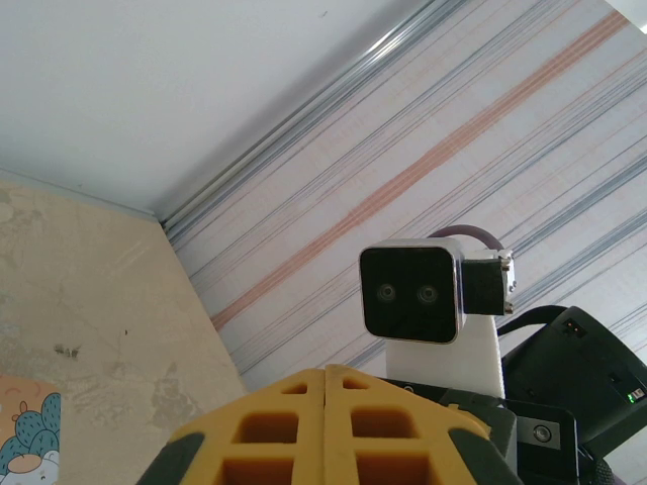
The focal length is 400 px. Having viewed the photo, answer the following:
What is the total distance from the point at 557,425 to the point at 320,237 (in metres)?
0.660

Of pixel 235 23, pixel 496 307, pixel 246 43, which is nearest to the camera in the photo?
pixel 496 307

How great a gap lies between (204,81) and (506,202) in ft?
1.933

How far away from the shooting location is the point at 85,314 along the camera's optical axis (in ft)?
1.676

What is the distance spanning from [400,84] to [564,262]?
0.455 metres

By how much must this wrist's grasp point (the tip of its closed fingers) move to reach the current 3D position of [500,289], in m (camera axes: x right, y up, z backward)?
(0.067, 0.016, -0.052)

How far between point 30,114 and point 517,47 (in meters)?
0.841

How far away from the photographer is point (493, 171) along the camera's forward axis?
2.375 feet

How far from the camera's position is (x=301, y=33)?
0.745 metres

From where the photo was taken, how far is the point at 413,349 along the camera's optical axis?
169 millimetres

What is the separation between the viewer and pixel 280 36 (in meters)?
0.723

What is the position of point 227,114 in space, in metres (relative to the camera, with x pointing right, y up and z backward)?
(-0.189, 0.259, -0.813)

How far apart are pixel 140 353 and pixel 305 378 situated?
54.3cm

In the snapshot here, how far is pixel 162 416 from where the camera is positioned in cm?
50.9

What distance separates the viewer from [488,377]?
154mm

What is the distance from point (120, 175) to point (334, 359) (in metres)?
0.553

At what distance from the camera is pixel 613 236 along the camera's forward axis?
2.146ft

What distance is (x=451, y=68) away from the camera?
77.4cm

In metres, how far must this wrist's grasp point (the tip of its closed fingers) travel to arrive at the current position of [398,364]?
0.087

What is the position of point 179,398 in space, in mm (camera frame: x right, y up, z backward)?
(-199, -225, -556)

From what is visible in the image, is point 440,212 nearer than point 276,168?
Yes

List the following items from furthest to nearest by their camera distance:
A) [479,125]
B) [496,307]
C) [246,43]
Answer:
[479,125] > [246,43] > [496,307]

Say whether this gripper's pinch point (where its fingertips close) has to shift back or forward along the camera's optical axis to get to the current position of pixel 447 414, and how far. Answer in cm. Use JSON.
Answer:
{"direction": "back", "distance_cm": 2.6}

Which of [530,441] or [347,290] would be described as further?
[347,290]

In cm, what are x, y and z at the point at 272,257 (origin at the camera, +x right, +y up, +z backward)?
(-9.8, -3.6, -82.1)

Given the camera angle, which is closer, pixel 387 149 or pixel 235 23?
pixel 235 23

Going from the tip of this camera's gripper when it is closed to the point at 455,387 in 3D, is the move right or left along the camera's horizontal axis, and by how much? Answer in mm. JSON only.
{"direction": "right", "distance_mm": 54}
